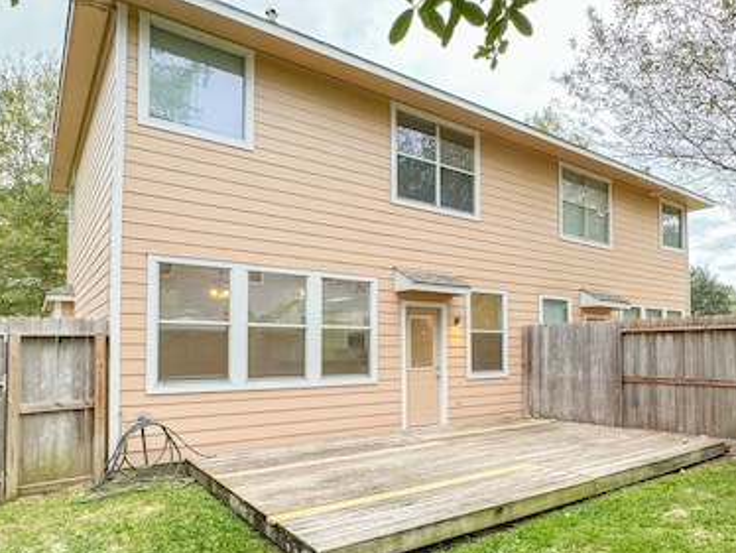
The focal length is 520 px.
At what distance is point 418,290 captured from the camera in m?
7.62

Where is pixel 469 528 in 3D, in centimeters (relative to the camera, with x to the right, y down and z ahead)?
(76, 187, 370)

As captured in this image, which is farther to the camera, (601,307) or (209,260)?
(601,307)

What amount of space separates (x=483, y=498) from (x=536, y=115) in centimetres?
1977

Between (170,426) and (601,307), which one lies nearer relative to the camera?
(170,426)

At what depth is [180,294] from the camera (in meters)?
6.13

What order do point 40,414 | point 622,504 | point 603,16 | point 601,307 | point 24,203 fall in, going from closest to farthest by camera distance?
point 622,504 < point 40,414 < point 603,16 < point 601,307 < point 24,203

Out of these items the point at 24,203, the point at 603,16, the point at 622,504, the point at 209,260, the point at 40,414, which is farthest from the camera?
the point at 24,203

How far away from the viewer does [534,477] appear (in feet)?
15.2

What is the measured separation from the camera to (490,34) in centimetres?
181

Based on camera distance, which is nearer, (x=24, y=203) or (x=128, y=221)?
(x=128, y=221)

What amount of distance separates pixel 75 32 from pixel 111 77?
2.37 ft

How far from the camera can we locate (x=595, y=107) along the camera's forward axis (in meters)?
9.20

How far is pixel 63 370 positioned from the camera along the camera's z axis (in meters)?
5.53

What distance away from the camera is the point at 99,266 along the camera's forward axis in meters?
6.79

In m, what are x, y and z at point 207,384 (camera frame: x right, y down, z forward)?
(-1.79, 1.26, 6.13)

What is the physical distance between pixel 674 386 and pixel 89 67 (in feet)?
29.6

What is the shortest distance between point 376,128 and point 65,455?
5612 mm

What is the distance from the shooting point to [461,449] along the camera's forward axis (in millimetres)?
5926

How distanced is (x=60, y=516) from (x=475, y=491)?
3.51 meters

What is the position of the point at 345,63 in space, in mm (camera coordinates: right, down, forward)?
(-245, -2737, 7104)

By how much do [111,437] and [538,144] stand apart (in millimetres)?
7944

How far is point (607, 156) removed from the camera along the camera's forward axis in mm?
9952
